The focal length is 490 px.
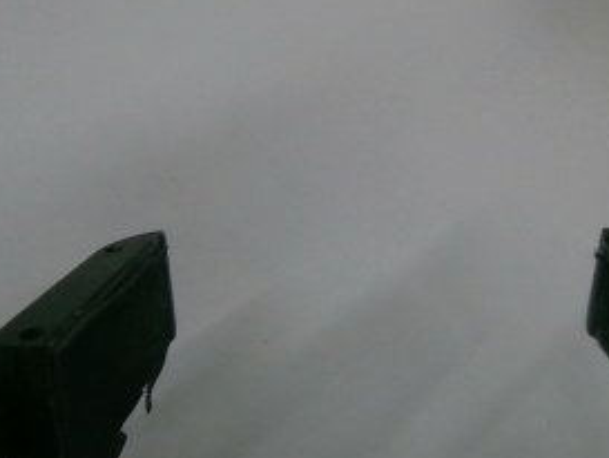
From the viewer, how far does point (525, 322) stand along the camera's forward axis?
128 mm

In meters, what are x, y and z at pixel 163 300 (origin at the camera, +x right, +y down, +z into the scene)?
(-0.025, 0.013, 0.087)

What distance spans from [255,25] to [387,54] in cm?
5.2

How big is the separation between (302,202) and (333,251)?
0.74 inches

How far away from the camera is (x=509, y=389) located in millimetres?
119

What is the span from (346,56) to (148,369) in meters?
0.138

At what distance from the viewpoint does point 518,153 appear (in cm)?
15.9

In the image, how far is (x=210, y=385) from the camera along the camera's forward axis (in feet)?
0.388

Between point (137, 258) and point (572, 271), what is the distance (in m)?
0.119

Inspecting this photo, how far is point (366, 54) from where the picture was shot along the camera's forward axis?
0.181 metres

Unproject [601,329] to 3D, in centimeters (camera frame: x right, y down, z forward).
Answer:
(5.4, 1.8, 8.4)

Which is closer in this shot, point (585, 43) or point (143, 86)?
point (143, 86)

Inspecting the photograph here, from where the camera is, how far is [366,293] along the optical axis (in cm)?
13.1

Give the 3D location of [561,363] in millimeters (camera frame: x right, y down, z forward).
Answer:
(67, 35, 123)

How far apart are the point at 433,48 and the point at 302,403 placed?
14.0 centimetres

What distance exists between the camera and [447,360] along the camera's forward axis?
12.3cm

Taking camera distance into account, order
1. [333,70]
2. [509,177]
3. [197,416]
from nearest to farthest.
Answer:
[197,416] → [509,177] → [333,70]

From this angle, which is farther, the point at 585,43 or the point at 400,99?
the point at 585,43

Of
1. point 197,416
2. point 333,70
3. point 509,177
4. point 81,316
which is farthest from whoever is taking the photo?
point 333,70

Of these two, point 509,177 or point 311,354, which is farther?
point 509,177

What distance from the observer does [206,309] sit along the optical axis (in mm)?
128

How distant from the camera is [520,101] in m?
0.171
